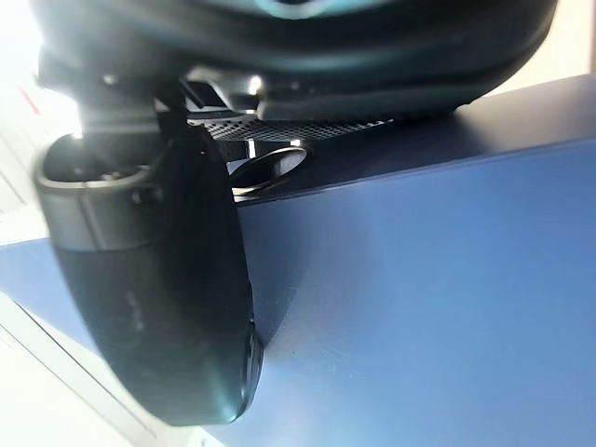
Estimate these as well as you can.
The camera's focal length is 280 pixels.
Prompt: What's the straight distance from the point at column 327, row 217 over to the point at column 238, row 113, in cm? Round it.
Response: roughly 3 centimetres

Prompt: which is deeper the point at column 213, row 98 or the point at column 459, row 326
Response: the point at column 459, row 326

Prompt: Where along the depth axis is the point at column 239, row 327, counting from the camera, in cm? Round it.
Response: roughly 8 centimetres

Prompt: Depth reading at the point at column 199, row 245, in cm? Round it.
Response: roughly 6 centimetres

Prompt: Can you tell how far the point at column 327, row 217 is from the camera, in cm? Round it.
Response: roughly 7 centimetres

